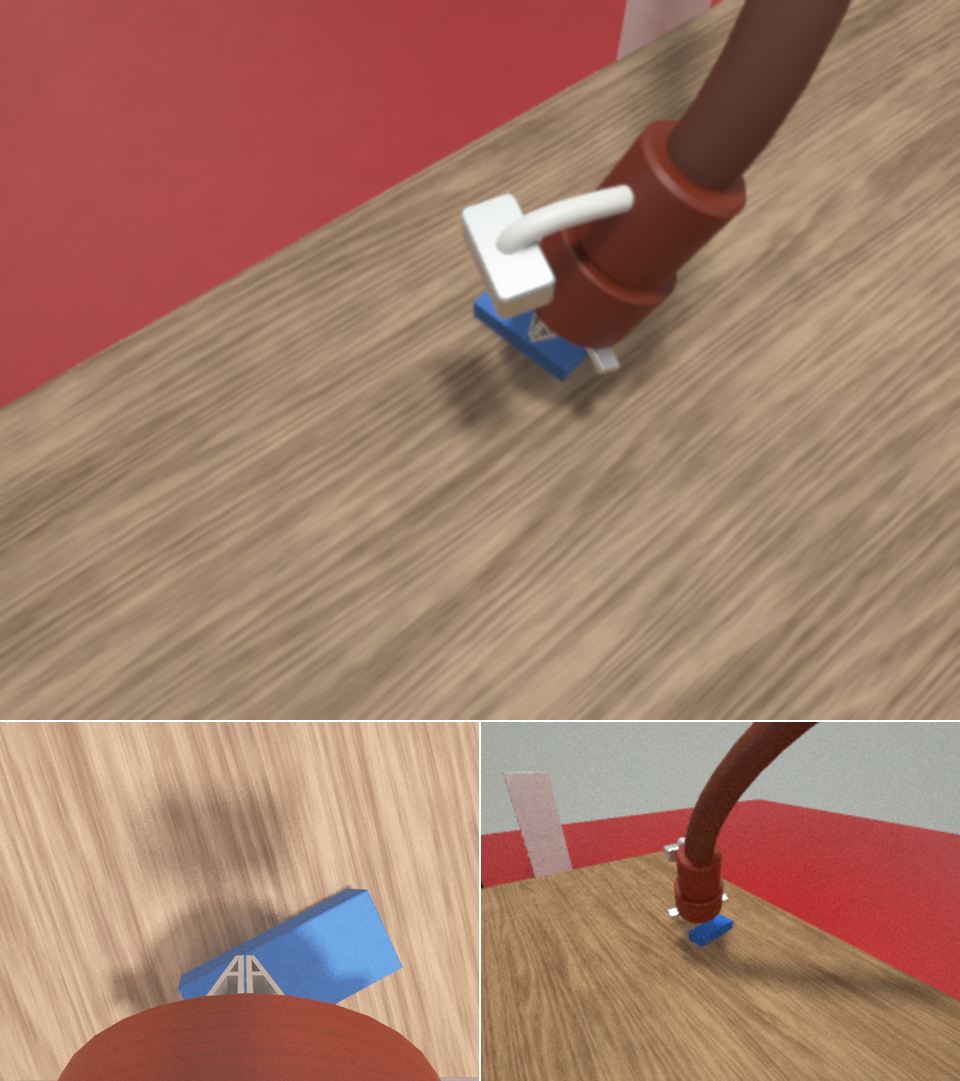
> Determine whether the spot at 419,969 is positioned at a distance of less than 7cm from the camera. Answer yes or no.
No.
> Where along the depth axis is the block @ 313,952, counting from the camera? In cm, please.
13cm.
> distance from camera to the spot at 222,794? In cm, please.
14cm.
